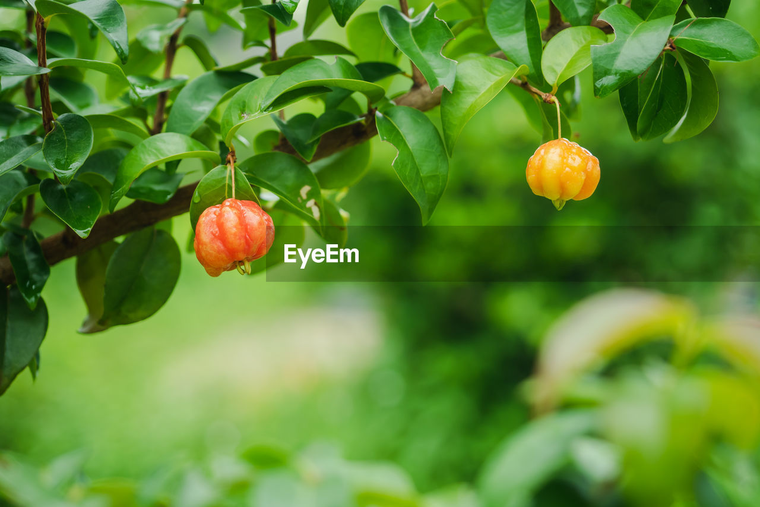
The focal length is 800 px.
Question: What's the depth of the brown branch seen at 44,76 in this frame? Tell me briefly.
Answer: Roughly 0.27 metres.

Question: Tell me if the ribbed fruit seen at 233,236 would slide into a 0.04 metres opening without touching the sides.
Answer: Yes.

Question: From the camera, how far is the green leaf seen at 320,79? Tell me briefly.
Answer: About 0.26 metres.

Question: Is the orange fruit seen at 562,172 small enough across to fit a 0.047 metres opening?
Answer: Yes.

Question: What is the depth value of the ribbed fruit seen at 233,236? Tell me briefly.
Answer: Around 0.26 metres.

